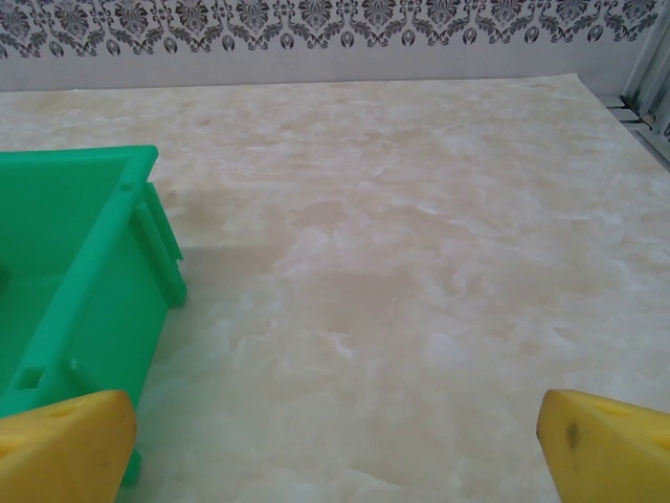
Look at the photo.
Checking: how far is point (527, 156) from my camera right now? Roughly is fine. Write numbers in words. Thirty-two centimetres
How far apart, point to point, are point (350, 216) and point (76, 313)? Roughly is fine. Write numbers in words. Eighteen centimetres
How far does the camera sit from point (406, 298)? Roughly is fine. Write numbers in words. Twenty-three centimetres
